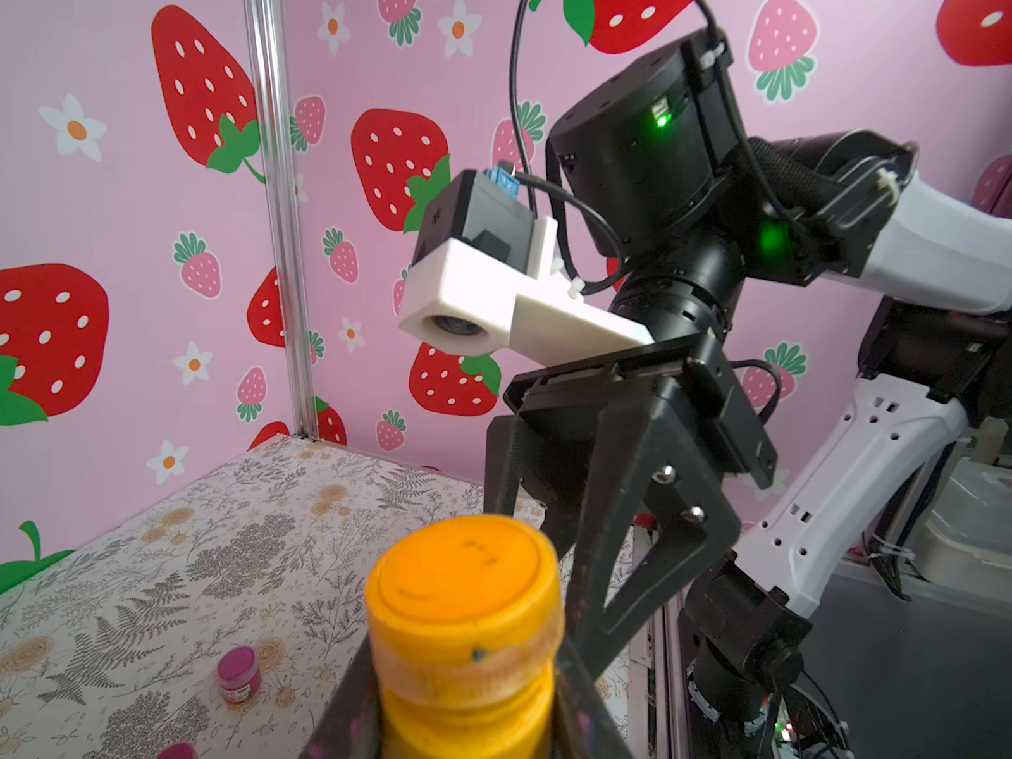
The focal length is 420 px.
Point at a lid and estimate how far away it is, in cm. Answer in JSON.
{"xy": [463, 596], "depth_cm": 6.6}
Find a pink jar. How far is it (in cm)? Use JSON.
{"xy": [240, 675], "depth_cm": 38.9}
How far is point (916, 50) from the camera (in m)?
0.432
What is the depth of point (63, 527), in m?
0.543
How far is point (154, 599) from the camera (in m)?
0.497
